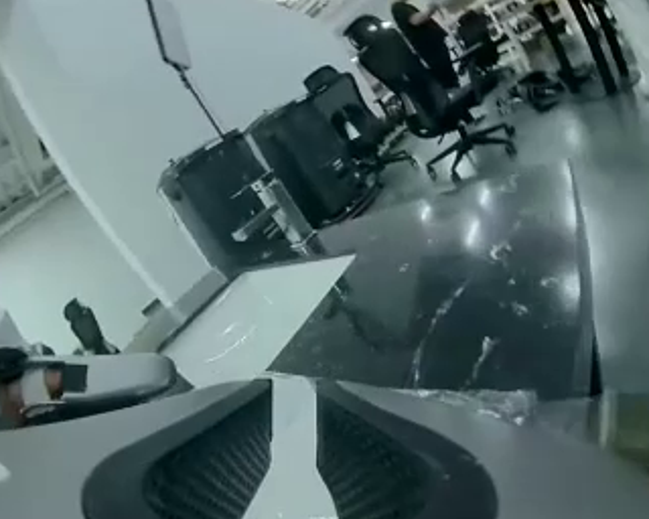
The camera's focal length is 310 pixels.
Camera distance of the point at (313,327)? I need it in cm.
36.5 cm

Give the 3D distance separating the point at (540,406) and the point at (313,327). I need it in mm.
256 mm

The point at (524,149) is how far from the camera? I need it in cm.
159.8 cm

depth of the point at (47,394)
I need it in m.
0.143 m

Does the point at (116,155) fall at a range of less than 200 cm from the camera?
Yes

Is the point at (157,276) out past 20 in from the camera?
Yes

